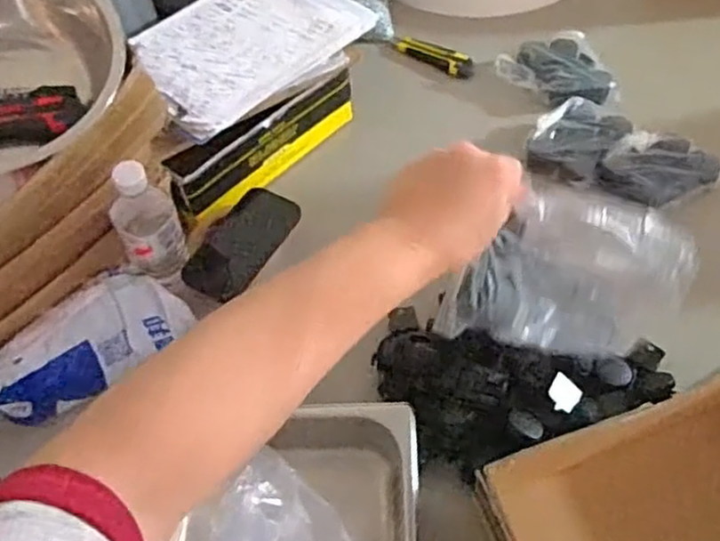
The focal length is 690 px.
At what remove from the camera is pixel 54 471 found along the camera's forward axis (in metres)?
0.312

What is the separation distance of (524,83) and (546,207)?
0.608 meters

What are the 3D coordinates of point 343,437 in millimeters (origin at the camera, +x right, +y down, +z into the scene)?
(-17, 172, 711)

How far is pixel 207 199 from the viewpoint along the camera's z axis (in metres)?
0.883

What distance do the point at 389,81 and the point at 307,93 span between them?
0.212 metres

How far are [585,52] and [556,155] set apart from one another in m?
0.243

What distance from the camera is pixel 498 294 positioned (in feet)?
1.648

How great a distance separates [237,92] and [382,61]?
0.312 m

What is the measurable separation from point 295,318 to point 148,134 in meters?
0.442

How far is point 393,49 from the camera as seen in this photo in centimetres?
110.1

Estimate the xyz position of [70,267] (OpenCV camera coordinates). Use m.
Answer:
(-0.324, -0.003, 0.770)

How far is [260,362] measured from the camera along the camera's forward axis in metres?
0.371

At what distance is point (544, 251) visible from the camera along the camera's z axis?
1.640 feet

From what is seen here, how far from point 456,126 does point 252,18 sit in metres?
0.338

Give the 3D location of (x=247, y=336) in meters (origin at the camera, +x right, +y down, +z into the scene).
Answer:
(-0.060, 0.036, 0.370)

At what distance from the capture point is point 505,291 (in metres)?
0.505

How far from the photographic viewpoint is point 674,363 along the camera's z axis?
0.760m

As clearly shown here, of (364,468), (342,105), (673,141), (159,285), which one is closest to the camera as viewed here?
(364,468)

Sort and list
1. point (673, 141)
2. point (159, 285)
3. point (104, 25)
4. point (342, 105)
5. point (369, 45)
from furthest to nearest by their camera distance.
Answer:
point (369, 45)
point (342, 105)
point (673, 141)
point (159, 285)
point (104, 25)

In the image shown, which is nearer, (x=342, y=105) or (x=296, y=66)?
(x=296, y=66)

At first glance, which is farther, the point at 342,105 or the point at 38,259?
the point at 342,105

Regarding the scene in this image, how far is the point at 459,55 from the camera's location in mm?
1082
